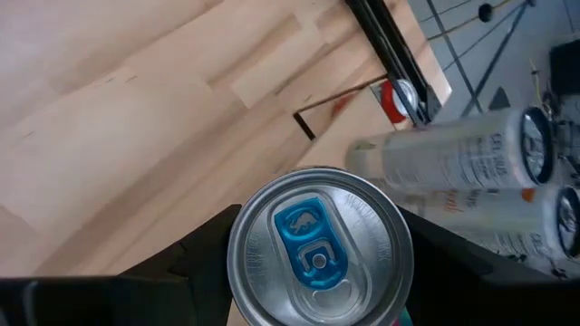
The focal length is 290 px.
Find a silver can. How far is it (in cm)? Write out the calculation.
Position in the image: (321, 247)
Opposite edges: (228, 246), (411, 246)
Span in pixels = 411 - 228 = 183 px
True span ~ 5.1 cm
Depth = focal length * true span / span in pixels = 290 * 5.1 / 183 = 8.1 cm
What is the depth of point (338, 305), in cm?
7.8
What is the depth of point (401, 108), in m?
0.411
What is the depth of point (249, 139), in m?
0.413
